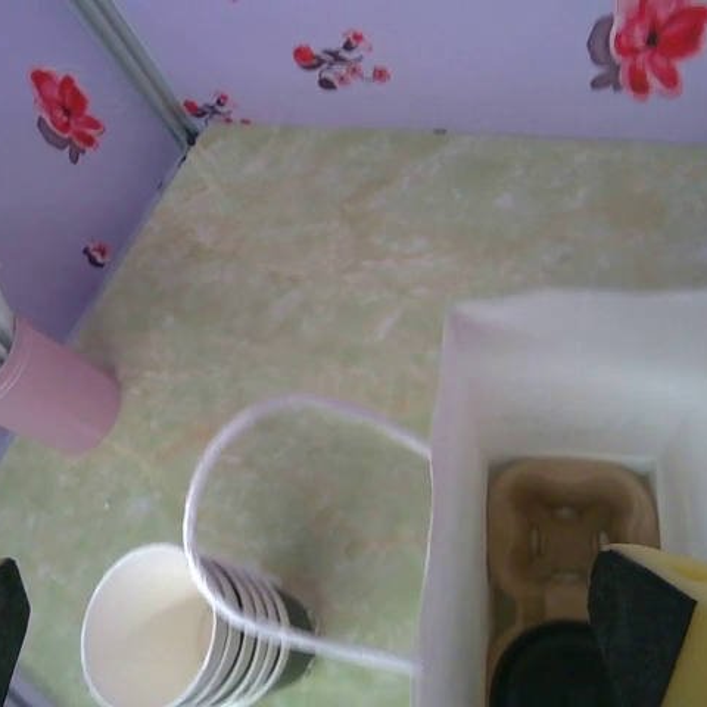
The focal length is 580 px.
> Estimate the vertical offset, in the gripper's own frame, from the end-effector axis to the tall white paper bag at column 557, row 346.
Down 3.4 cm
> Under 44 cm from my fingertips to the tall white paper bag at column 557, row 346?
Yes
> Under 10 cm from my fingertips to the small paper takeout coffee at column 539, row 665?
No
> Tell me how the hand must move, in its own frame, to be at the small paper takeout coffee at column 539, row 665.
Right 12.3 cm, down 19.4 cm, forward 12.8 cm
